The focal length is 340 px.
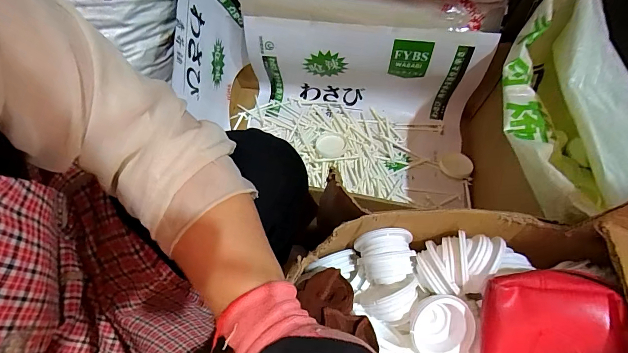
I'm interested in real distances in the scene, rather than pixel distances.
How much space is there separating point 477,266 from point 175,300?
0.361 m

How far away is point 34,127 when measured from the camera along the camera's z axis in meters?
0.202

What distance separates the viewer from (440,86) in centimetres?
85.9

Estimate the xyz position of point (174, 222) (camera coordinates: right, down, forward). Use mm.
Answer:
(-108, 36, 261)

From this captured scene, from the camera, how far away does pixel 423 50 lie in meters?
0.779

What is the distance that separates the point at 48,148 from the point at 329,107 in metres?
0.779

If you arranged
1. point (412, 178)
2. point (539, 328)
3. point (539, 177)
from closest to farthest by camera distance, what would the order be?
point (539, 328), point (539, 177), point (412, 178)

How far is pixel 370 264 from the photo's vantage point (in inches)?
16.11

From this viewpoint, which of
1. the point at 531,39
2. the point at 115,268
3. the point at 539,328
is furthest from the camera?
the point at 531,39

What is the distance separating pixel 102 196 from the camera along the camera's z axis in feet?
1.151

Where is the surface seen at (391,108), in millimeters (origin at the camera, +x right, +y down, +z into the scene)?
(216, -189, 935)

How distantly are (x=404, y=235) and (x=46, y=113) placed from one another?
365 mm

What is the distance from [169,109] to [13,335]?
0.186 meters

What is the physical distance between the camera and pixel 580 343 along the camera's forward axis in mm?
311

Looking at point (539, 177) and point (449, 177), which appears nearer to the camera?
point (539, 177)

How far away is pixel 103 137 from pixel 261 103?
73.8cm

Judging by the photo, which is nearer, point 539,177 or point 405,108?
point 539,177

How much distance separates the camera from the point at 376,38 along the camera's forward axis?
2.493 feet

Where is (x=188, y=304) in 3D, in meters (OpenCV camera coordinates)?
(-0.159, 0.163, 0.426)

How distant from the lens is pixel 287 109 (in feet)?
3.086

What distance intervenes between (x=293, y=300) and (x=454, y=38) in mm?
729

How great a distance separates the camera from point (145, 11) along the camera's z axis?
0.568 metres
